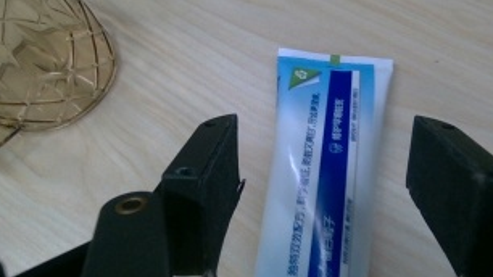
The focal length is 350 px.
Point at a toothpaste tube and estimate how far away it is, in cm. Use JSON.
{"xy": [314, 245], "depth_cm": 12.4}
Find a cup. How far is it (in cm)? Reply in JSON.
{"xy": [33, 62], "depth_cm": 14.7}
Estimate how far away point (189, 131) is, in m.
0.175
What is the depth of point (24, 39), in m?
0.140
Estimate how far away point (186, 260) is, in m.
0.071
